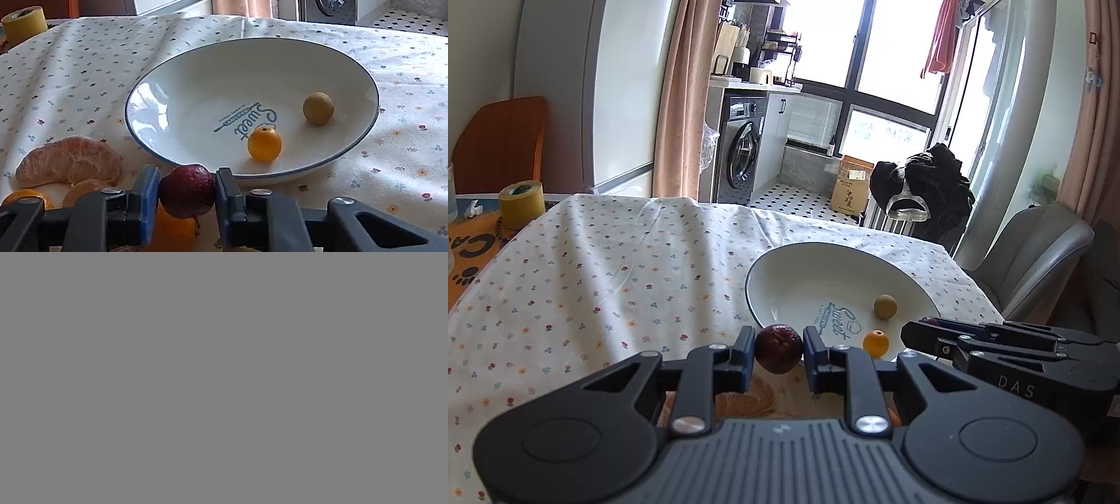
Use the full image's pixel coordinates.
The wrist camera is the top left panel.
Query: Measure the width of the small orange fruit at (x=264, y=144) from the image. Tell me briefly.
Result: Probably around 1 inch.
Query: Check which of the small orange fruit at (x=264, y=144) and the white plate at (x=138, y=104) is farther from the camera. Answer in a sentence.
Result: It's the white plate.
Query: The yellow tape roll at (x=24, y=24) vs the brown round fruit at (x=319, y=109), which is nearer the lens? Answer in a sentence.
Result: The brown round fruit is closer.
